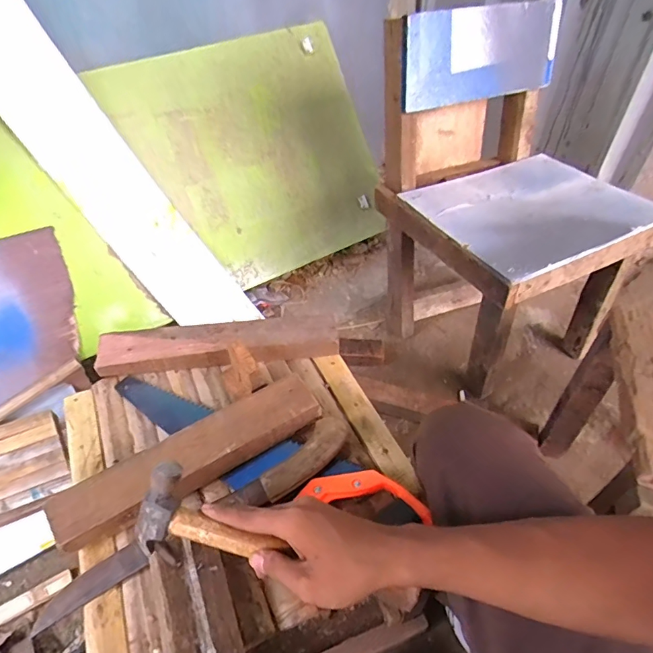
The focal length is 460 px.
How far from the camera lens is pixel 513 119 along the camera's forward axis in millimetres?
1131

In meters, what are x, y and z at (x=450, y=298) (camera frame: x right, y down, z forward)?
(0.356, -0.075, 1.323)

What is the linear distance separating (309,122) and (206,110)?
286 mm

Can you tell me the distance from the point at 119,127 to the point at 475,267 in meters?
0.89

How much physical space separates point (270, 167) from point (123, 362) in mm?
850

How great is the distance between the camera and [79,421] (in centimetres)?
59.3

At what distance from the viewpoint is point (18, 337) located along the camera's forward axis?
1.08 metres

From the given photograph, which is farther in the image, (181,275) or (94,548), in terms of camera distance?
(181,275)

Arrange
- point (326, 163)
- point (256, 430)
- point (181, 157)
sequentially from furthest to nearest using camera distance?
point (326, 163)
point (181, 157)
point (256, 430)

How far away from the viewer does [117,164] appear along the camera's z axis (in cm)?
115.3

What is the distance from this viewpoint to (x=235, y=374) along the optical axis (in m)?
0.60

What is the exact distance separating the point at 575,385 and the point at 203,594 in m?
0.81

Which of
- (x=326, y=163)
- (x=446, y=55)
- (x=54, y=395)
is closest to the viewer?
(x=446, y=55)

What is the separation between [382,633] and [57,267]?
1047 millimetres

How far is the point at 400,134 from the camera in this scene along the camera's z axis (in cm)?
96.7

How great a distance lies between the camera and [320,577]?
336 mm

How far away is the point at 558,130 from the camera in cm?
146.3

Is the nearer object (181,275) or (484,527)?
(484,527)

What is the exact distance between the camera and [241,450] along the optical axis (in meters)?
0.52

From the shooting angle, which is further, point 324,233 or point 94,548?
point 324,233

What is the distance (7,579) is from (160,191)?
90.6 centimetres

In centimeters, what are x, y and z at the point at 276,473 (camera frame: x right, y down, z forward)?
(-5.4, 16.1, 49.3)

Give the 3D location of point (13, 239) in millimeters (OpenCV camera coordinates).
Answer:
(-711, -193, 1086)
